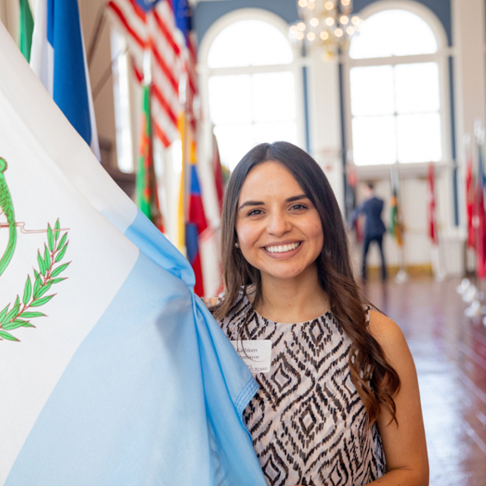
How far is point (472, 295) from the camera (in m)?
9.82
